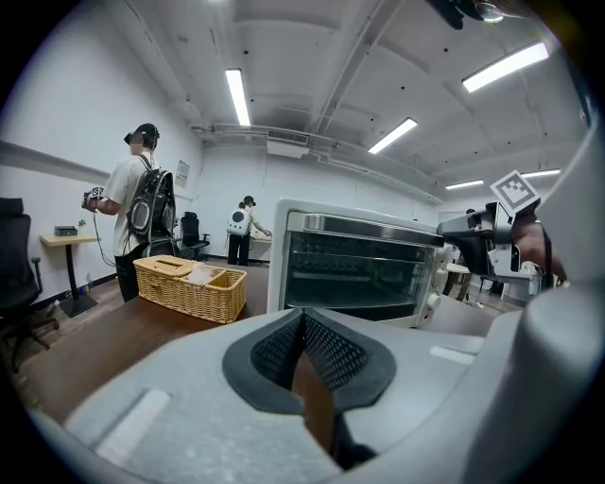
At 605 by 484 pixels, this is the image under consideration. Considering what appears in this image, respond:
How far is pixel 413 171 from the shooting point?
140.89 inches

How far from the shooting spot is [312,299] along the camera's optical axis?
274 millimetres

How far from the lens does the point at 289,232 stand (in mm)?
222

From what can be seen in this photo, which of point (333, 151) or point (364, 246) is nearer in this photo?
point (364, 246)

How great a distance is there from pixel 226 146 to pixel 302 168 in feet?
7.077

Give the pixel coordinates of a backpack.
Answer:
(137, 208)

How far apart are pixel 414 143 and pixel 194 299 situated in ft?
14.983

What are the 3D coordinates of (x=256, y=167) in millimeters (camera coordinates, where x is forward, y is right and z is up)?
(3353, -1139, 1867)

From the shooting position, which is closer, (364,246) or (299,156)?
(364,246)

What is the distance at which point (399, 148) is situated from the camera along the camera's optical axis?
2963 millimetres

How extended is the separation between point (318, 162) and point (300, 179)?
0.721 meters

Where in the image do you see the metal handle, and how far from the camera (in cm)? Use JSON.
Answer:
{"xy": [369, 225], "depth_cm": 21.2}

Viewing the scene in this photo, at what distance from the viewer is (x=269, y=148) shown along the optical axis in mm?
3076

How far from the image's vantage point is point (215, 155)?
10.228 feet

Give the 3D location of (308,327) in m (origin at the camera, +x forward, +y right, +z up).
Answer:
(0.097, 0.006, -0.065)

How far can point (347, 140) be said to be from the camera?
10.431 ft

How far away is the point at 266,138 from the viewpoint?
9.913 ft

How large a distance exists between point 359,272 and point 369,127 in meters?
3.621

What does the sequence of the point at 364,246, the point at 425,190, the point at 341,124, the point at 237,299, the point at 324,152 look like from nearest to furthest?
1. the point at 364,246
2. the point at 237,299
3. the point at 341,124
4. the point at 324,152
5. the point at 425,190
